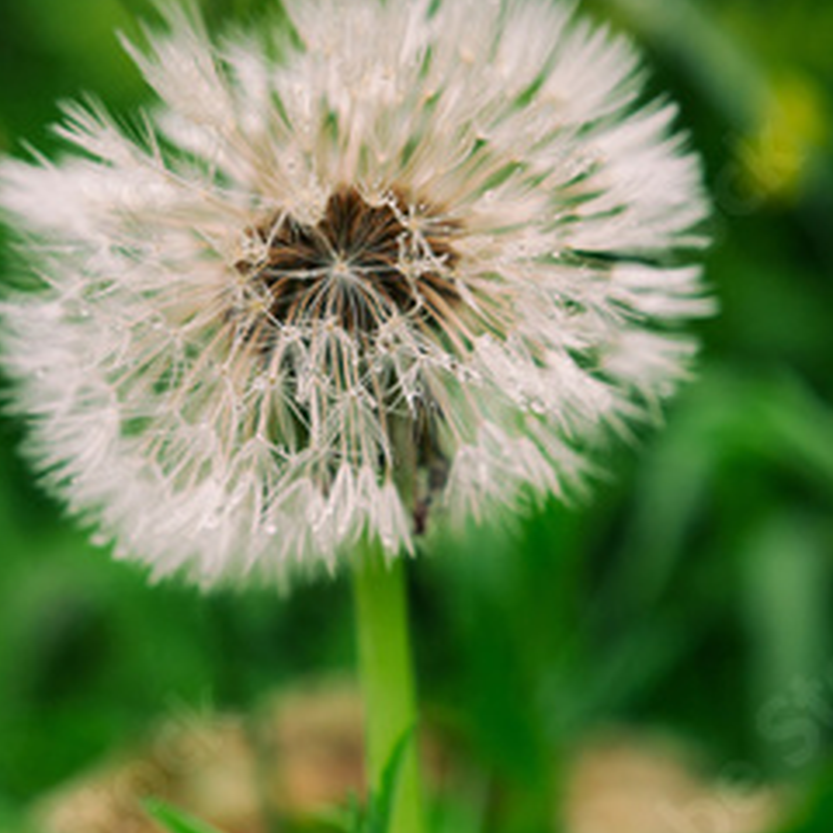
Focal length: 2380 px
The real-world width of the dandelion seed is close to 0.046 m.
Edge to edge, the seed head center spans 0.013 m.
